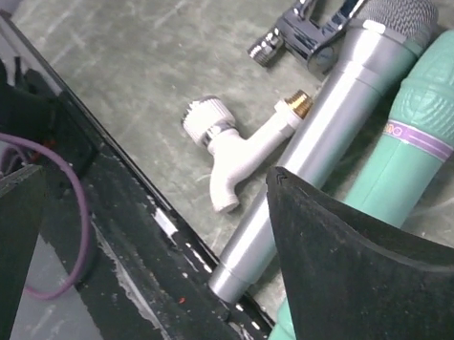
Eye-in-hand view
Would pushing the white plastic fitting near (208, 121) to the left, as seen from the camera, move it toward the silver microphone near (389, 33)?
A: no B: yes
A
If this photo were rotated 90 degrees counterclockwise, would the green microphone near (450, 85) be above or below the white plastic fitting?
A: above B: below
A
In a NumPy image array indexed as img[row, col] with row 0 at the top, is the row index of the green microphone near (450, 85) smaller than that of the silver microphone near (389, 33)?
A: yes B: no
B
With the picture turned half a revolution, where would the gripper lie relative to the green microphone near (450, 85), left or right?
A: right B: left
A
